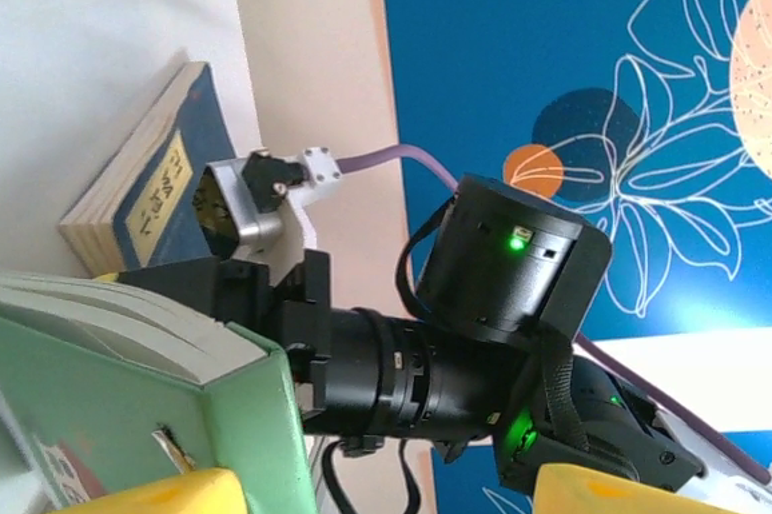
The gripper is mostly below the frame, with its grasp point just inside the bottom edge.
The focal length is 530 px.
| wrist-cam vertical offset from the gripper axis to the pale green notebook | 0.8 centimeters up |
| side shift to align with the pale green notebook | 3.2 centimeters left |
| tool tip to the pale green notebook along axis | 0.8 centimeters |
